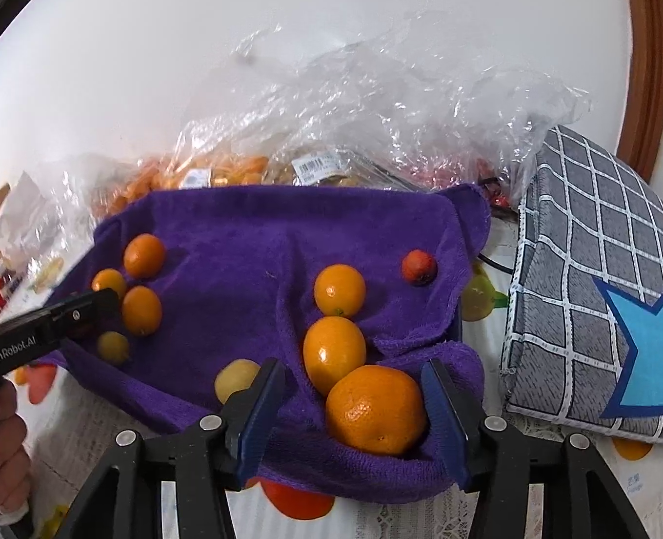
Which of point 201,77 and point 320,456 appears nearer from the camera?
point 320,456

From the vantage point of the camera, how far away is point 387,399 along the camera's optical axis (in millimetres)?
105

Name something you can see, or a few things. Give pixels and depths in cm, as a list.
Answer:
- big orange (376, 410): 10.3 cm
- grey checked cushion (606, 268): 16.1 cm
- oval orange (335, 349): 13.9 cm

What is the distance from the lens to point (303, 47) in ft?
1.05

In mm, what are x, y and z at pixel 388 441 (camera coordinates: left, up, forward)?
(-21, -64, 98)

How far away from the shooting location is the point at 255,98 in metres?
0.34

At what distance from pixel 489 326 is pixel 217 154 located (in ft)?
1.15

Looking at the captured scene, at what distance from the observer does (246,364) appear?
140mm

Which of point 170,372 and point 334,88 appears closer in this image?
point 170,372

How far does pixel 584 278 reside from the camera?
0.16 m

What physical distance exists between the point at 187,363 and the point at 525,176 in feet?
0.96

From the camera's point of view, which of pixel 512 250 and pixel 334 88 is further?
pixel 334 88

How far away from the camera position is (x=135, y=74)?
13.61 inches

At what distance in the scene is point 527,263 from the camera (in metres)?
0.18

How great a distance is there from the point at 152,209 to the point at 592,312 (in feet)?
1.39

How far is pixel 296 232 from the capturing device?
0.853ft

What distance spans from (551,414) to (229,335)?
19.3 centimetres

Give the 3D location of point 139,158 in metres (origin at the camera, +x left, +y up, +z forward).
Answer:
(0.300, 0.175, 0.374)
